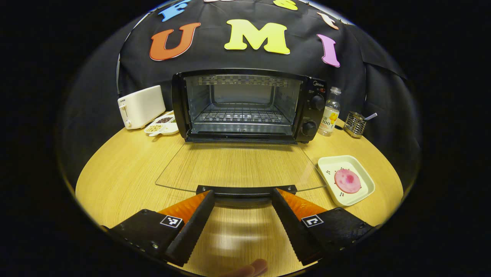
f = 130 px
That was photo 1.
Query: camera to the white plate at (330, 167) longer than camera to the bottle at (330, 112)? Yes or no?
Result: No
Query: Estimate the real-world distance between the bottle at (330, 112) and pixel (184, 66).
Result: The distance from the bottle at (330, 112) to pixel (184, 66) is 0.678 m.
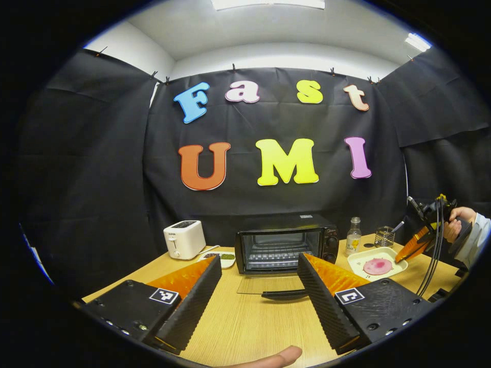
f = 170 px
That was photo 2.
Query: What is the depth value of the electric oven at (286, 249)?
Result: The scene depth at the electric oven at (286, 249) is 0.624 m.
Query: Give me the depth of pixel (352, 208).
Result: From the viewpoint of this photo, pixel (352, 208) is 0.796 m away.
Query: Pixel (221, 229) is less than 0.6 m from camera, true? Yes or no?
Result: No
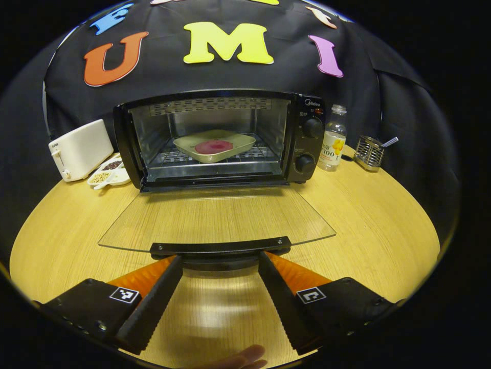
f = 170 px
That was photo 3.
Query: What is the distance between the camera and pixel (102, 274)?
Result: From the lens, pixel (102, 274) is about 0.121 m away.
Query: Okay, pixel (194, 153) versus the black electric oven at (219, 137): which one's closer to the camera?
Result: Between pixel (194, 153) and the black electric oven at (219, 137), the one more in the foreground is pixel (194, 153).
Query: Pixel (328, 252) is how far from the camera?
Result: The z-distance from the camera to pixel (328, 252) is 0.193 m.
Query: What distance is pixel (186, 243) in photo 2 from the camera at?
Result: The camera's distance to pixel (186, 243) in photo 2 comes out to 0.618 m.
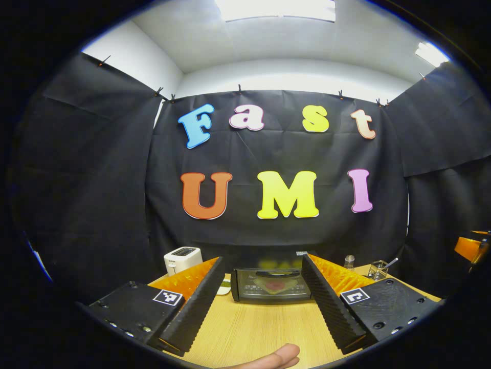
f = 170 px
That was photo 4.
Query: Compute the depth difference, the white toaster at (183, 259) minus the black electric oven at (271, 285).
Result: Relative to the black electric oven at (271, 285), the white toaster at (183, 259) is further back by 0.142 m.
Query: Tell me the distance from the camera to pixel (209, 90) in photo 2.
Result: Pixel (209, 90) in photo 2 appears at a camera distance of 0.931 m.
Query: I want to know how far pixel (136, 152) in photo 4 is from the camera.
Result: The distance from the camera to pixel (136, 152) in photo 4 is 0.808 m.
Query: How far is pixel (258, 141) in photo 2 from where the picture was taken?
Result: Pixel (258, 141) in photo 2 sits 0.898 m from the camera.
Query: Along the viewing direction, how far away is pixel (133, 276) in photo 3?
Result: The distance from the camera to pixel (133, 276) in photo 3 is 0.080 m.
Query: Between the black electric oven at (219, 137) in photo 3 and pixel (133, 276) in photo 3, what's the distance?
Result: Between the black electric oven at (219, 137) in photo 3 and pixel (133, 276) in photo 3, the distance is 0.341 m.
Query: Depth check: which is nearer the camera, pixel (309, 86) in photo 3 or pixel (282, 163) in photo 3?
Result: Of pixel (309, 86) in photo 3 and pixel (282, 163) in photo 3, the shallower in depth is pixel (282, 163) in photo 3.
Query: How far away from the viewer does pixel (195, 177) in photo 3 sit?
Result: As far as I can tell, pixel (195, 177) in photo 3 is 0.282 m from the camera.
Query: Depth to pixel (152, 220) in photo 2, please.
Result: The scene depth at pixel (152, 220) in photo 2 is 0.889 m.
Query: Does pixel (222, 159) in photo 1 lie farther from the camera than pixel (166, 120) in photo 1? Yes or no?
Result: No
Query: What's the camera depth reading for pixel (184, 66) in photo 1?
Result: Along the camera's viewing axis, pixel (184, 66) in photo 1 is 0.459 m out.
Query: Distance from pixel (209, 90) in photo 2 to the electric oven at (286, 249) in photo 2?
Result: Taking depth into account, the electric oven at (286, 249) in photo 2 and pixel (209, 90) in photo 2 are 1.163 m apart.
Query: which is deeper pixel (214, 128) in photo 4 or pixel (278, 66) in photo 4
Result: Of pixel (214, 128) in photo 4 and pixel (278, 66) in photo 4, the more remote from the camera is pixel (278, 66) in photo 4.
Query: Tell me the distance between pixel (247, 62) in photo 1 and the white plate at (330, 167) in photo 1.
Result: In the real scene, pixel (247, 62) in photo 1 and the white plate at (330, 167) in photo 1 are separated by 0.592 m, point to point.
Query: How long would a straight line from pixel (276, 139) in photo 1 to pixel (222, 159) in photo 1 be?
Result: The Euclidean distance from pixel (276, 139) in photo 1 to pixel (222, 159) in photo 1 measures 0.139 m.
